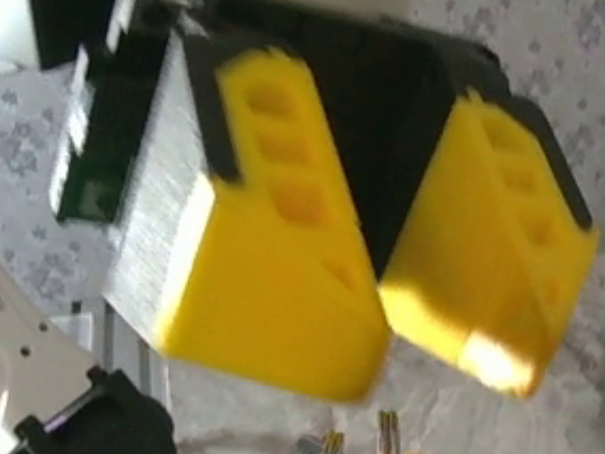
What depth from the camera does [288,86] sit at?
0.15m

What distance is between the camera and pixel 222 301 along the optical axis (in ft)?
0.42

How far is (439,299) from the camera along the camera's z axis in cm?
17.0

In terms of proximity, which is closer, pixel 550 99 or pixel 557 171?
pixel 557 171

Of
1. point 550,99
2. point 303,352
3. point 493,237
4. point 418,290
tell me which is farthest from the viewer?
point 550,99

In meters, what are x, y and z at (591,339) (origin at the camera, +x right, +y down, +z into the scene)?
(0.252, 0.098, 0.710)

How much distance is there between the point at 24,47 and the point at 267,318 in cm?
17.7

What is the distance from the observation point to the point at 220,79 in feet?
0.47

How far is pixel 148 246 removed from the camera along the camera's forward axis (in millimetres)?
147

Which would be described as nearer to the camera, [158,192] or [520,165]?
[158,192]

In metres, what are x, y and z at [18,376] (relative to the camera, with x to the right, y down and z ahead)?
(-0.147, 0.077, 0.450)

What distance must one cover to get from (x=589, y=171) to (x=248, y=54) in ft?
2.47

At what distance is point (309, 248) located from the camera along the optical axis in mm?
127

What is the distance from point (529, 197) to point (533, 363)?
35 millimetres

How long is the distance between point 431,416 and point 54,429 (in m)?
0.30

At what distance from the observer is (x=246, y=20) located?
169mm

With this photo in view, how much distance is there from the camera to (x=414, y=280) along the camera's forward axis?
18.0 centimetres

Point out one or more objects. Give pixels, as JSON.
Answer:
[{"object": "keyring", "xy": [386, 438]}]
